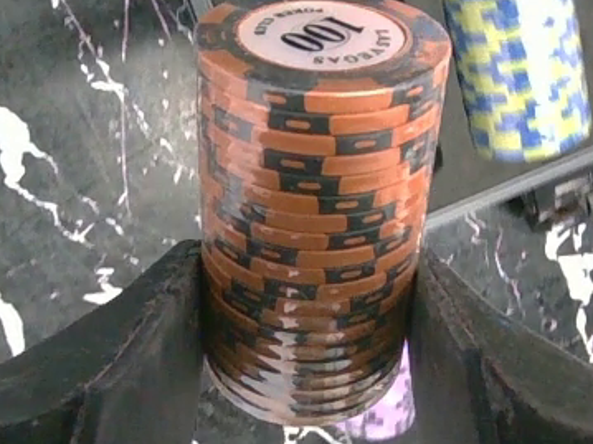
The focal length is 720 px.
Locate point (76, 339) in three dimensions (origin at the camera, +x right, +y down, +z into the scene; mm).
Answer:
(-28, 15, 95)

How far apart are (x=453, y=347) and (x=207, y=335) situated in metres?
0.05

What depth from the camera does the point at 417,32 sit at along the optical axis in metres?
0.11

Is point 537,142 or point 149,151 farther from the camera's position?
point 149,151

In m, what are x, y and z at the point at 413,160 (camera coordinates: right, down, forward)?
(0.018, -0.009, 0.107)

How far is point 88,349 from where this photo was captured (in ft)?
0.30

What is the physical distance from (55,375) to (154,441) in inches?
0.94

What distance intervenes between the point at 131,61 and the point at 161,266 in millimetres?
132

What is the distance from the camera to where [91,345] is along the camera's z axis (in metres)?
0.09

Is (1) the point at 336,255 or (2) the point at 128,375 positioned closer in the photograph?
(2) the point at 128,375

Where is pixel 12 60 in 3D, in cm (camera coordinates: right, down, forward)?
(-9.3, -5.3, 23.2)

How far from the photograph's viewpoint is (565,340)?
349 mm

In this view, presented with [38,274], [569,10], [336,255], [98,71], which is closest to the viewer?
[336,255]

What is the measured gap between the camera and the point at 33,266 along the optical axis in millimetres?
266

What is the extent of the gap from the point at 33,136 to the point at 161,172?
1.78 inches

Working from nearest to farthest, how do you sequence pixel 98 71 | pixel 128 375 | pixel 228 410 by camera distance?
pixel 128 375, pixel 98 71, pixel 228 410

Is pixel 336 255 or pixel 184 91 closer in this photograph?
pixel 336 255

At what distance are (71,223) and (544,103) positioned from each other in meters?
0.17

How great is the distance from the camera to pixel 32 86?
0.780 feet

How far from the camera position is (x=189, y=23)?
0.788 ft

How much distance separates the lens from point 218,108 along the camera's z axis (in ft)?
0.34

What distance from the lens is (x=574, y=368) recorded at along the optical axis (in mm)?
85
